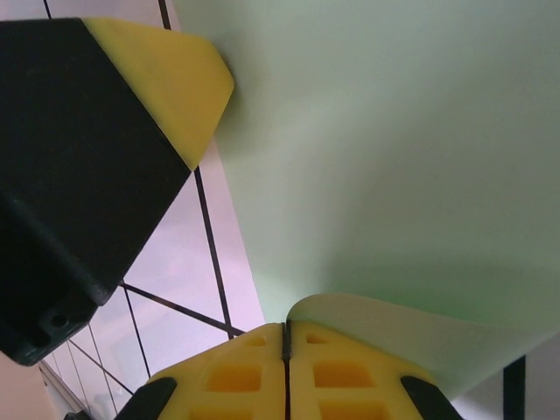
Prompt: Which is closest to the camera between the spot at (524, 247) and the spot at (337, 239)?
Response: The spot at (524, 247)

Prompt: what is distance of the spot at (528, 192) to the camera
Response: About 2.5 inches

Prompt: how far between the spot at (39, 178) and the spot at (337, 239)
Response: About 2.7 inches

